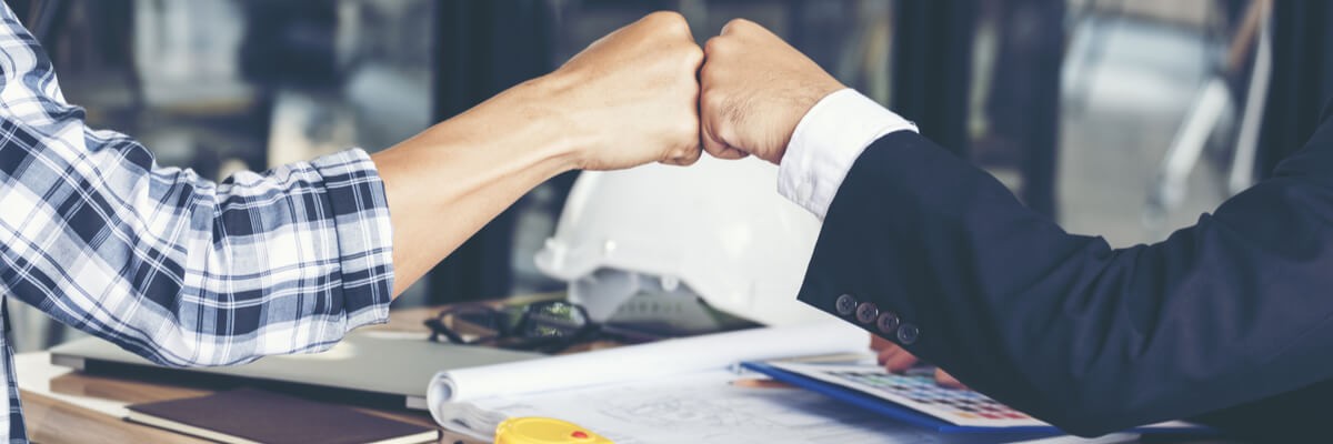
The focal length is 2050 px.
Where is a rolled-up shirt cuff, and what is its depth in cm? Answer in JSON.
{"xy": [360, 235], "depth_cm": 135.1}
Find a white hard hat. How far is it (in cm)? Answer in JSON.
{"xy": [685, 239], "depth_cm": 203.2}
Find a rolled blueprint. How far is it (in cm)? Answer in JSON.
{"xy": [639, 362], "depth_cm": 169.5}
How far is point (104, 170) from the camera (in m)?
1.29
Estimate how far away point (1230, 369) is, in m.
1.33
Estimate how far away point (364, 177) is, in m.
1.36
